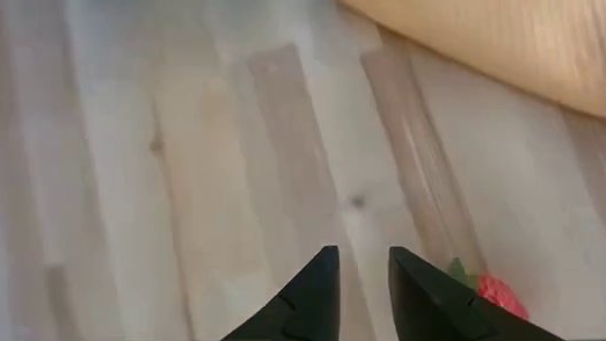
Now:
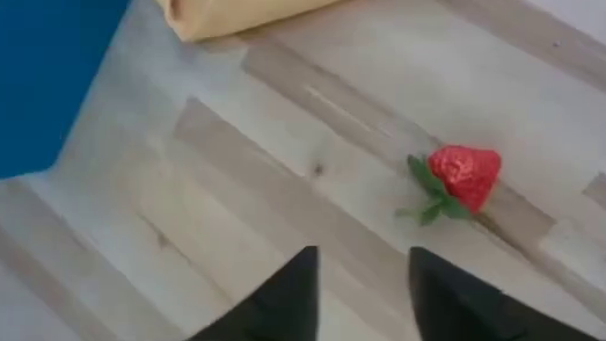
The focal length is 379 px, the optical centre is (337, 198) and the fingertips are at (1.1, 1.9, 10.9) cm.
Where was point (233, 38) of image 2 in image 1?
[373, 27]
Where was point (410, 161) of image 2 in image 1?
[454, 264]
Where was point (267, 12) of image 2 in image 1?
[426, 28]
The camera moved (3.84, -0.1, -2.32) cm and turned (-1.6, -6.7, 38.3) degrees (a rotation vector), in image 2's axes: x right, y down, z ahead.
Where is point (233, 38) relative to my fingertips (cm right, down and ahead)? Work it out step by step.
In image 1: (373, 27)
Lens distortion: small
Corrected for the turn = (373, 27) rotated by (1.6, 6.7, -38.3) degrees = (296, 15)
Disparity in x = 296 − 233 = 63 px
Pixels from centre = 296 − 337 = -41 px
Depth = (focal length × move right − pixels from centre × move ahead) / disparity = (379 × 3.84 − (-41) × (-2.32)) / 63 = (1455.36 − 95.12) / 63 = 1360.24 / 63 = 21.6 cm
Right of the camera = (x − centre x) × depth / focal length = (233 − 337) × 21.6 / 379 = -5.9 cm
Down from the camera = (y − centre y) × depth / focal length = (38 − 198) × 21.6 / 379 = -9.1 cm
Offset = (right, down, depth) − fingertips = (-5.9, -9.1, 21.6) − (1.1, 1.9, 10.9) = (-7.0, -11.0, 10.7) cm
Between the fingers? no
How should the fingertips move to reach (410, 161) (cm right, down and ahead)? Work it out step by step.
In image 1: (454, 264)
Lens distortion: small
Corrected for the turn = (454, 264) rotated by (1.6, 6.7, -38.3) degrees = (515, 151)
Disparity in x = 515 − 410 = 105 px
Pixels from centre = 515 − 337 = 178 px
Depth = (focal length × move right − pixels from centre × move ahead) / disparity = (379 × 3.84 − 178 × (-2.32)) / 105 = (1455.36 − (-412.96)) / 105 = 1868.32 / 105 = 17.8 cm
Right of the camera = (x − centre x) × depth / focal length = (410 − 337) × 17.8 / 379 = 3.4 cm
Down from the camera = (y − centre y) × depth / focal length = (161 − 198) × 17.8 / 379 = -1.7 cm
Offset = (right, down, depth) − fingertips = (3.4, -1.7, 17.8) − (1.1, 1.9, 10.9) = (2.3, -3.6, 6.9) cm
Between the fingers? no
